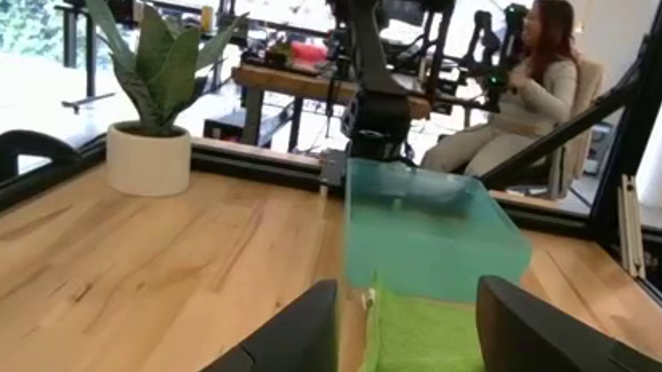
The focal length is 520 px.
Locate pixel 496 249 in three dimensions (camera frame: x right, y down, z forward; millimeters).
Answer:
(160, 61, 491)

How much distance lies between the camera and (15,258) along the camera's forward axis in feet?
1.518

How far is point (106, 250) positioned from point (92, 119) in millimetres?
3765

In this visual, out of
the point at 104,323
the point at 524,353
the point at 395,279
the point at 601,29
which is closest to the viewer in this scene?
the point at 524,353

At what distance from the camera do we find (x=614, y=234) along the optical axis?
723 mm

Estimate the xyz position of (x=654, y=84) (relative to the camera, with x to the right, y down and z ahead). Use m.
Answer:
(0.426, -0.134, 0.663)

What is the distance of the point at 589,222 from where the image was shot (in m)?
0.756

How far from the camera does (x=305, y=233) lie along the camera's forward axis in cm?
62.0

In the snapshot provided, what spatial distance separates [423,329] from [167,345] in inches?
8.45

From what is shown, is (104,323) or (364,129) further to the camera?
(364,129)

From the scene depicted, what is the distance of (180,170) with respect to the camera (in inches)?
26.10

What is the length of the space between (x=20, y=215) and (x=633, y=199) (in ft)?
2.444

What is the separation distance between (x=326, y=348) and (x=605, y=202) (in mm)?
751

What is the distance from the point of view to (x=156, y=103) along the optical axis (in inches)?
24.86

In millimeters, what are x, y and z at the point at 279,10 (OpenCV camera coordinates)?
(-354, -1233, 3737)

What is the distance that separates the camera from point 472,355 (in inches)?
16.45

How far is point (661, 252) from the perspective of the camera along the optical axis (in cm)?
75.1

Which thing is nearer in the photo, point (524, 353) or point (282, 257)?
point (524, 353)

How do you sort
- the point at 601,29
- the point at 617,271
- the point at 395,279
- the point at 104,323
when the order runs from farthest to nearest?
the point at 601,29
the point at 617,271
the point at 395,279
the point at 104,323

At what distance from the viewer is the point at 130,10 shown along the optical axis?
3.804 m

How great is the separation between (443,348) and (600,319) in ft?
0.698

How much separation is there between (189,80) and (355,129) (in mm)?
228

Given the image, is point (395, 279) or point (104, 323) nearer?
point (104, 323)
